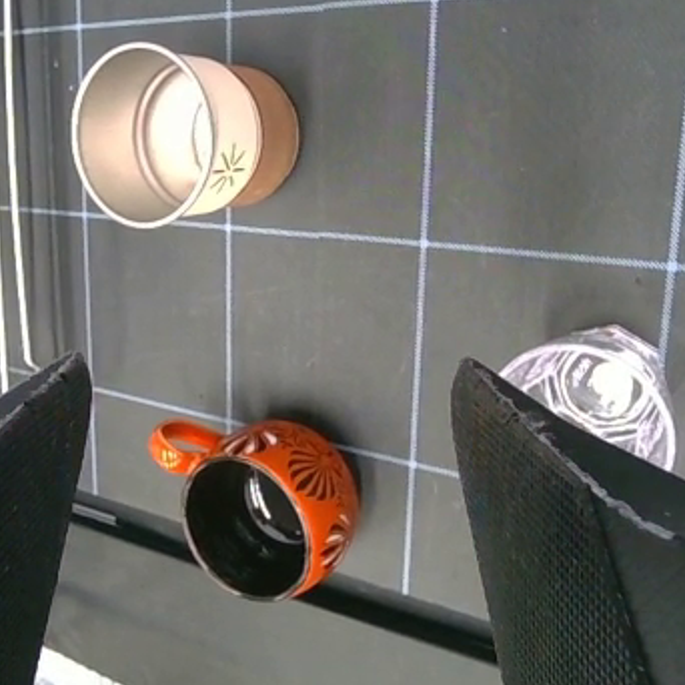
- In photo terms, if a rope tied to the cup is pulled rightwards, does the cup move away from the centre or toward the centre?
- Toward the centre
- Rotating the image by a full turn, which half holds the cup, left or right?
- Left
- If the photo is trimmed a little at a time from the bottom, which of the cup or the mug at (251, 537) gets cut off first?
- The mug
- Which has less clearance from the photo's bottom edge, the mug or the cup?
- The mug
